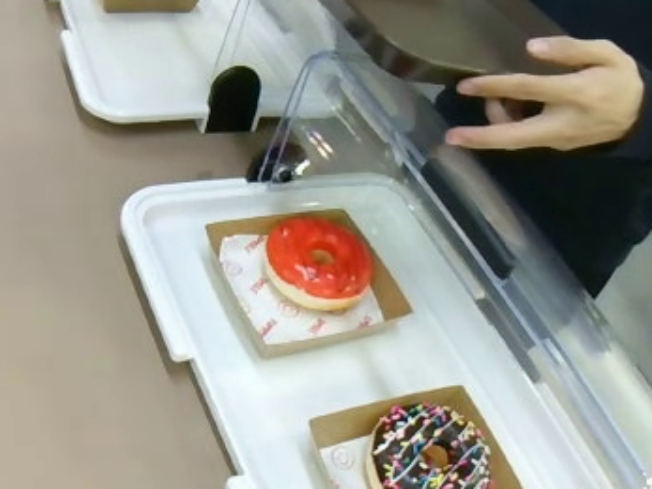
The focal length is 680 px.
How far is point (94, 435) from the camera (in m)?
0.45
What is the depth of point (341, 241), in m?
0.58
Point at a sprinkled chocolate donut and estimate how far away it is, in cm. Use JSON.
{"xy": [431, 457], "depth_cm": 47.4}
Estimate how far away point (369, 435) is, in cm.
49.3
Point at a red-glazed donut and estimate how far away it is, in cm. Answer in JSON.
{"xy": [318, 264], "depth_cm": 56.8}
